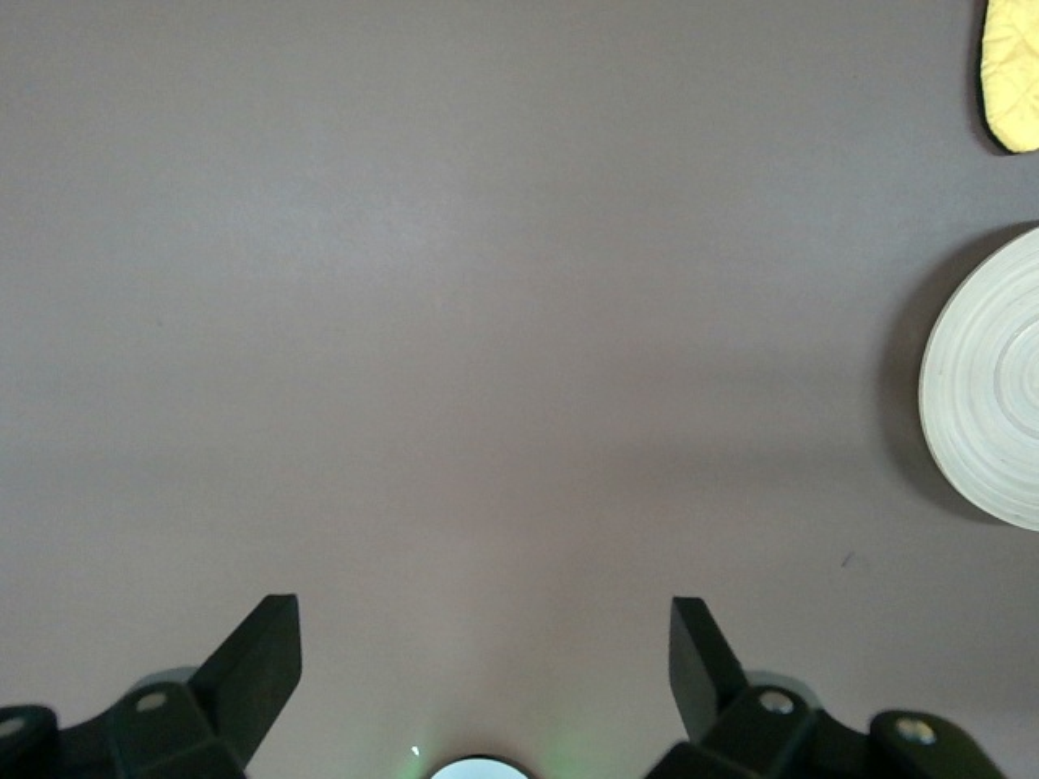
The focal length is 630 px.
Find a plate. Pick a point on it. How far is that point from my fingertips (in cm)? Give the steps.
Where the fingertips would meet: at (485, 634), depth ≈ 16.4 cm
Plate: at (979, 374), depth ≈ 59.2 cm
Forward = object depth - fingertip depth = 59.2 - 16.4 = 42.8 cm
Right of the fingertips ≈ 44.3 cm
Down from the fingertips ≈ -8.4 cm
Total distance = √(forward² + right² + down²) = √(42.8² + 44.3² + (-8.4)²) = 62.2 cm
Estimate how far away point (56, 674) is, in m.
0.717
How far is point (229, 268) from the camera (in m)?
0.627
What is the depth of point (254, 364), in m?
0.643
